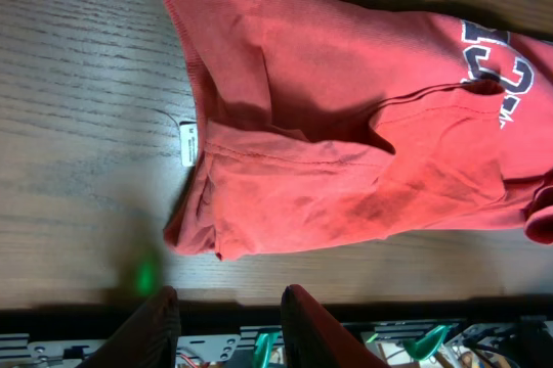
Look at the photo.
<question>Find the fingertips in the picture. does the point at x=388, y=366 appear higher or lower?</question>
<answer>Lower.</answer>
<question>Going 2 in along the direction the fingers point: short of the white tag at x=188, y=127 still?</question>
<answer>Yes.</answer>
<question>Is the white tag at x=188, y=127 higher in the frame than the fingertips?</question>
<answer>Yes.</answer>
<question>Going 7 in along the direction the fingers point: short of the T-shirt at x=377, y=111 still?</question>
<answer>No.</answer>
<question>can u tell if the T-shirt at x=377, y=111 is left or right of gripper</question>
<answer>Right.</answer>
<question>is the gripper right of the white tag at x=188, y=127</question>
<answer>Yes.</answer>
